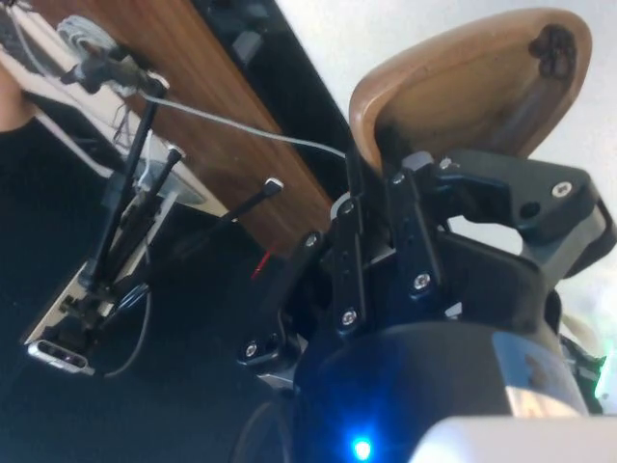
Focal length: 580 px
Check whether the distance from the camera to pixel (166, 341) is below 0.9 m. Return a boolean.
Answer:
False
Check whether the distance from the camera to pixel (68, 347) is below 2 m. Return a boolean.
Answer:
True
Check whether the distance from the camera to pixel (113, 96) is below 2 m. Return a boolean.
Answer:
True
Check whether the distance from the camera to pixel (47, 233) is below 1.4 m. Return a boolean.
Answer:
False
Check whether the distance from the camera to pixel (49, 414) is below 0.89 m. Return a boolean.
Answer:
False
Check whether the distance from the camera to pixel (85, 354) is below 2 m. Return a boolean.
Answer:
True
